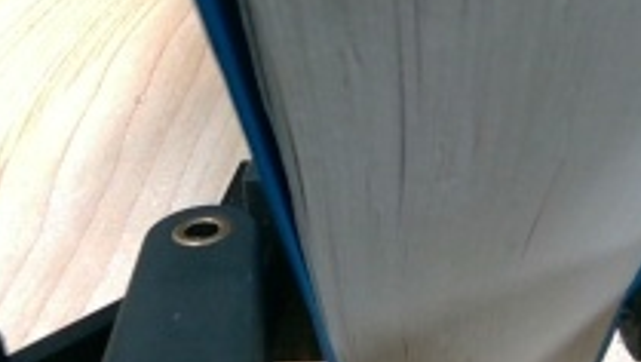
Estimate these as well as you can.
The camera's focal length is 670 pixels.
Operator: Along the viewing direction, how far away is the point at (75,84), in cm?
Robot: 24.4 centimeters
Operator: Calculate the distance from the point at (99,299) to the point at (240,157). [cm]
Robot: 6.1 centimeters
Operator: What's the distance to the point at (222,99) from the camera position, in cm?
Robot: 24.1 centimeters
